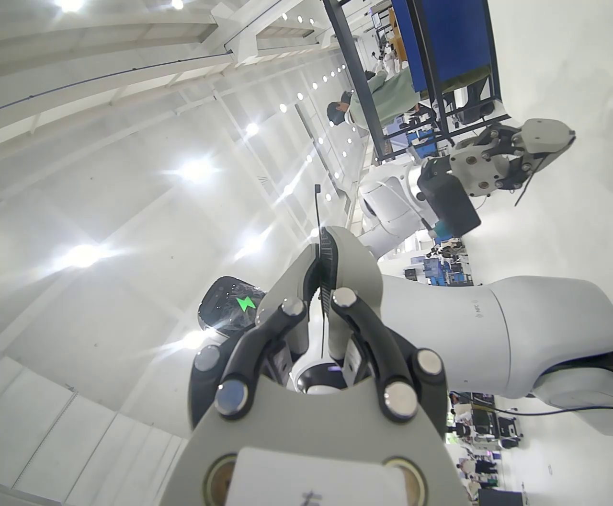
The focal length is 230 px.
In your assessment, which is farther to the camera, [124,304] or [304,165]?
[304,165]

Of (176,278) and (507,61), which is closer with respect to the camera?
(507,61)

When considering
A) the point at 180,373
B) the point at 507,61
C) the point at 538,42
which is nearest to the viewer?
the point at 538,42

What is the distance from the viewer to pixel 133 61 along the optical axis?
9.470 feet

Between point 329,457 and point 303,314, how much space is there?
0.043 m

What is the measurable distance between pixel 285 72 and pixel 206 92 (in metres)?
2.420

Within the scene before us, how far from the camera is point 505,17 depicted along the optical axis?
0.418 m

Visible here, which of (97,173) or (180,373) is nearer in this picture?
(97,173)

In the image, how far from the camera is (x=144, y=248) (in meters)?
2.705

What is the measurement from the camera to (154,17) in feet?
9.024

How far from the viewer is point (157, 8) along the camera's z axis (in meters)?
2.763

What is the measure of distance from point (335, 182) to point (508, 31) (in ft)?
19.829

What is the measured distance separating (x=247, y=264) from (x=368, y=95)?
322.6 cm

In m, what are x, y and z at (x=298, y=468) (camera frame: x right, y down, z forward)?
(-0.004, 0.048, 0.046)

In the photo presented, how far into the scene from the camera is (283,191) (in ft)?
15.680

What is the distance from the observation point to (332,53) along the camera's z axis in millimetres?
6512

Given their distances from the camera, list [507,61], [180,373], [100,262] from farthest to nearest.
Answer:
[180,373]
[100,262]
[507,61]

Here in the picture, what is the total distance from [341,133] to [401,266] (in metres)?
4.026

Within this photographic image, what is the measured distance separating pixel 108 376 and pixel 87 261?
4.176 feet

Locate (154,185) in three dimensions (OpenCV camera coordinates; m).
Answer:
(-2.135, -0.741, 2.887)

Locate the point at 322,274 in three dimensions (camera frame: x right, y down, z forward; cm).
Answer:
(0.4, 1.7, 11.7)

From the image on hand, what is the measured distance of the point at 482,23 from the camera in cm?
110.3

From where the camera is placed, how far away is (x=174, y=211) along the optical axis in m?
3.030
